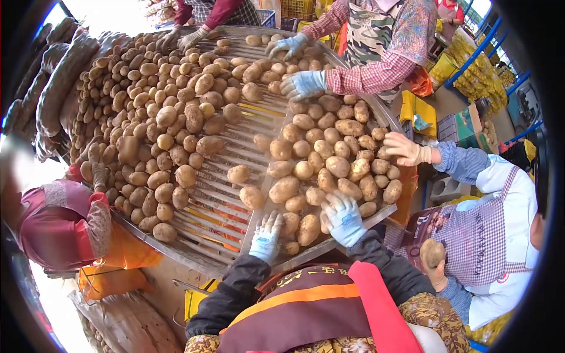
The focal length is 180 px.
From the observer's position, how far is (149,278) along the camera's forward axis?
3.827 ft

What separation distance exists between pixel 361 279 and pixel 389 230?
2.524 feet

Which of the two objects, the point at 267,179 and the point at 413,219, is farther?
the point at 413,219

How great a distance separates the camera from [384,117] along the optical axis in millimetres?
556

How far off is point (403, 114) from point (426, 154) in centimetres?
97.0

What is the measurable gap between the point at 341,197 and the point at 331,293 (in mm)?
248

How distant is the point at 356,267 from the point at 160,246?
53.3cm

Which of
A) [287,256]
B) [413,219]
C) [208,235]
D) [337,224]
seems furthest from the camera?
[413,219]

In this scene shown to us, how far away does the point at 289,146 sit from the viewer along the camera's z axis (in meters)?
0.524

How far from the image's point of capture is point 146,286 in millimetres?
1075

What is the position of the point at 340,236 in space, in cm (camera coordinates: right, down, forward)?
(15.5, 14.5, 38.9)

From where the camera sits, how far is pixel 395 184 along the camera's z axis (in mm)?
488

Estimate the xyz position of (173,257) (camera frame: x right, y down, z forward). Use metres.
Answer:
(-0.305, 0.251, 0.442)

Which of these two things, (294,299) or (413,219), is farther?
(413,219)

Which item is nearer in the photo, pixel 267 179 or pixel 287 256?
pixel 287 256

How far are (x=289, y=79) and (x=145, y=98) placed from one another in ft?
1.857

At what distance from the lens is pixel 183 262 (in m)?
0.443

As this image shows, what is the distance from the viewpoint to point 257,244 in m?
0.449

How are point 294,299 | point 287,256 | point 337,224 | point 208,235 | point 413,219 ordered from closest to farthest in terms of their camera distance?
point 294,299 < point 337,224 < point 287,256 < point 208,235 < point 413,219

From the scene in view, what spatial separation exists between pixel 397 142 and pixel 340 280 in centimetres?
46.4

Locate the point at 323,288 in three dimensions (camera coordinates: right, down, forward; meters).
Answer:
(0.076, 0.179, 0.235)

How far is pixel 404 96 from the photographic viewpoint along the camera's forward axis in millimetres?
1111

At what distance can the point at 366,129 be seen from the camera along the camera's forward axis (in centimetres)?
58.8
